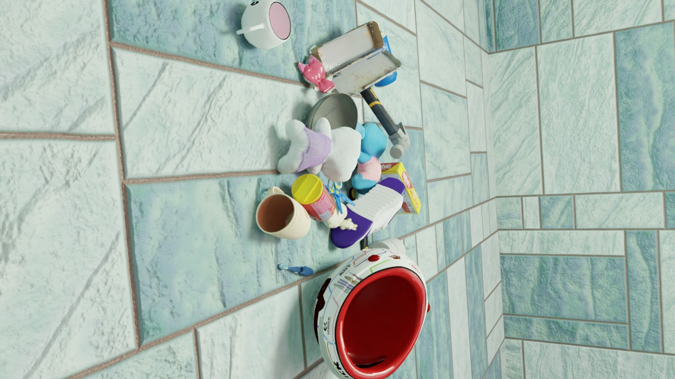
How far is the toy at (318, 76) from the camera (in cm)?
111.7
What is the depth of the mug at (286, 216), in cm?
97.3
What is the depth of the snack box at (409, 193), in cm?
145.2
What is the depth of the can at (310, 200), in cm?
104.8
